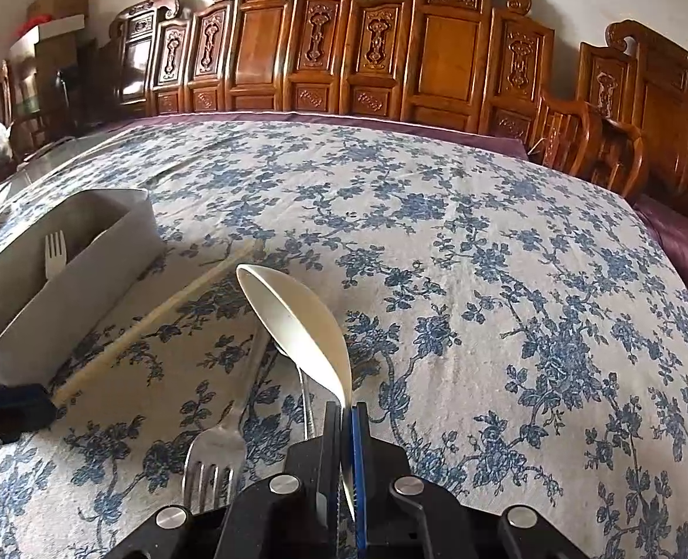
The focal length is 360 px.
Which lies at a shorter distance from the camera: the blue floral cloth @ (523, 310) or the big white spoon @ (297, 328)?
Answer:
big white spoon
Find out if the spot at pixel (404, 391) is farther than 30 cm from the camera
(yes/no)
Answer:
no
Work out which of the spot at pixel (456, 33) and the spot at pixel (369, 307) is closer to the camera.
Answer:
spot at pixel (369, 307)
Relative to the camera, is the spot at pixel (445, 143) farther off than the spot at pixel (609, 418)? (yes/no)
Answer:
yes
